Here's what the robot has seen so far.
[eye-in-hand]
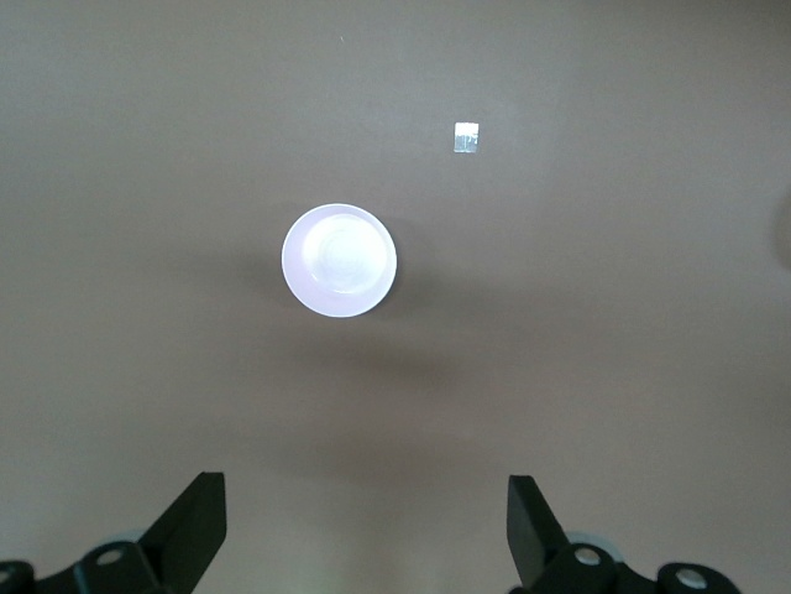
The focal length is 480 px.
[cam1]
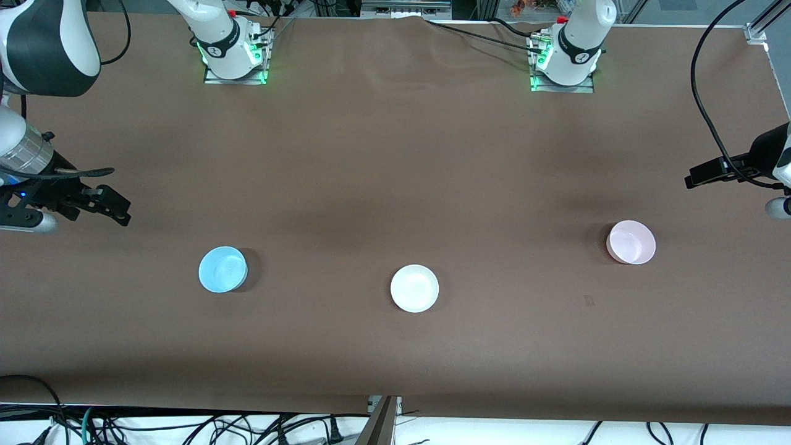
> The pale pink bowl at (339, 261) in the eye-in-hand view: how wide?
12.7 cm.
